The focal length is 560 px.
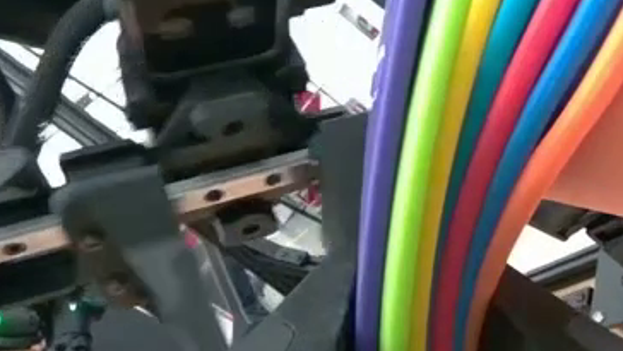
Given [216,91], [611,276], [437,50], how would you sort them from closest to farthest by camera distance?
[437,50] < [216,91] < [611,276]

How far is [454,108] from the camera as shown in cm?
6.8

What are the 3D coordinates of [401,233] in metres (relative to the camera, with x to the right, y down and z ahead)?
(0.012, 0.008, 0.071)

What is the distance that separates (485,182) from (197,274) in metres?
0.104

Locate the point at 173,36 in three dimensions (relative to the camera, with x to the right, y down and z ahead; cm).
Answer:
(-3.9, -4.0, 16.1)

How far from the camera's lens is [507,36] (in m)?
0.065

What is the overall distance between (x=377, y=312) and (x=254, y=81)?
4.76 inches

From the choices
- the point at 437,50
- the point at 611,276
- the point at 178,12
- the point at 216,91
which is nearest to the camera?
the point at 437,50

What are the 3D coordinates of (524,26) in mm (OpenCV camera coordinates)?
(26, -18, 65)

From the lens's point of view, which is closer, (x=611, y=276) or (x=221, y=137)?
(x=221, y=137)

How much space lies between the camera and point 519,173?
0.071 meters

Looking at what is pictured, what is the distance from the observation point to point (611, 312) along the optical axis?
403mm

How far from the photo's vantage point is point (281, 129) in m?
0.188

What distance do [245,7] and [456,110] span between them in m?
0.108

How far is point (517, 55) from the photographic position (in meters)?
0.065

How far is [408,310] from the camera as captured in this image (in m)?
0.072

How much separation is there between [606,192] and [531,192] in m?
0.023

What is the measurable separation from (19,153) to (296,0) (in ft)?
0.306

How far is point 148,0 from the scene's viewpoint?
0.481 feet

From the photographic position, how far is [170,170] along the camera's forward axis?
0.184 m

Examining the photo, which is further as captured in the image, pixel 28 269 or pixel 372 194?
pixel 28 269
